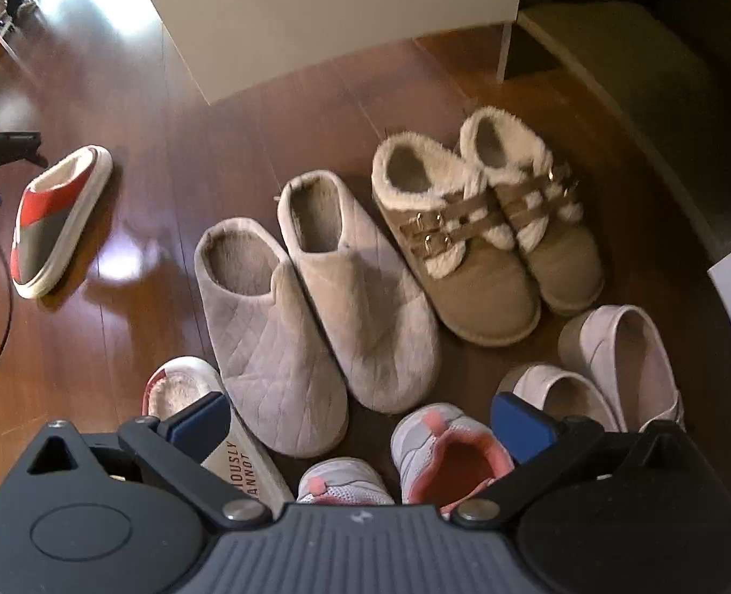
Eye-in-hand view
Checking: how far is the white cabinet door seen at (317,15) from my camera right now? Use cm. Round it. -> 34
What's the camera's distance to the surface at (654,72)? Use cm. Round it. -> 34
Would you say the surface at (657,127) lies more than 80 cm from where the camera is? True or false? -> false
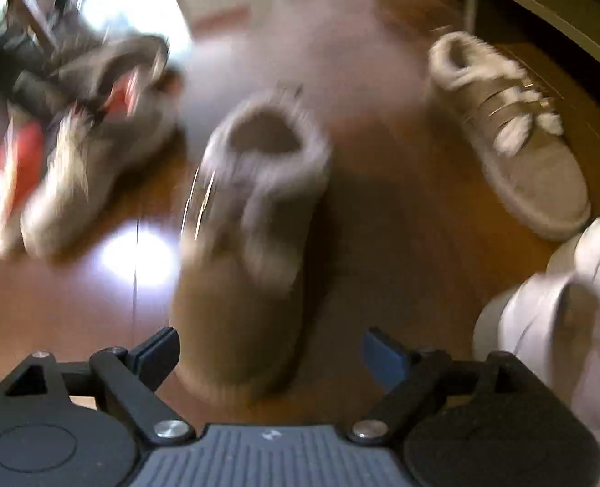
Checking: how far is the surface at (87,283) from my camera right now? Use cm. Round it. -> 34
What's the camera's distance to the dark wooden floor seen at (394,238)? Use cm. Round it. -> 32
Would you say the surface at (52,27) lies more than 290 cm from where the camera is? True or false? -> false
